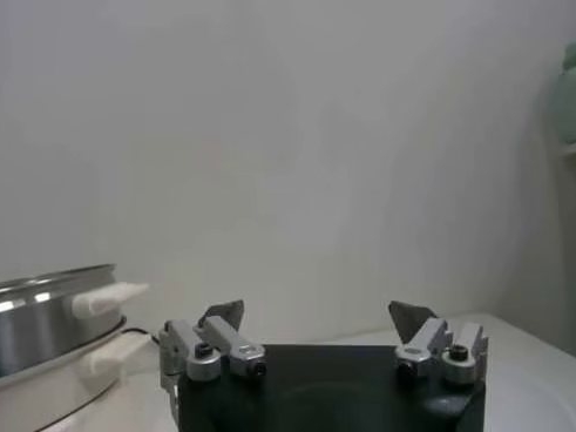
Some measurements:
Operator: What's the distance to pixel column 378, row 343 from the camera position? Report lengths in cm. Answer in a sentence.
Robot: The distance between the lens and pixel column 378, row 343 is 66 centimetres.
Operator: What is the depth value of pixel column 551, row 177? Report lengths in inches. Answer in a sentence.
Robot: Along the camera's viewing axis, pixel column 551, row 177 is 29 inches out.
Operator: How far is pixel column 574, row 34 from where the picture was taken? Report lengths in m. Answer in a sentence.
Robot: The range from the camera to pixel column 574, row 34 is 0.76 metres.
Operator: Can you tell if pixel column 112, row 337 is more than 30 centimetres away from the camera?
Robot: Yes
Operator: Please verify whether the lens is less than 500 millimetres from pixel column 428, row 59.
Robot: No
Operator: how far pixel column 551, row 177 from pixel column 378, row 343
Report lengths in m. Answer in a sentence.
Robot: Between pixel column 551, row 177 and pixel column 378, row 343, the distance is 0.48 metres.
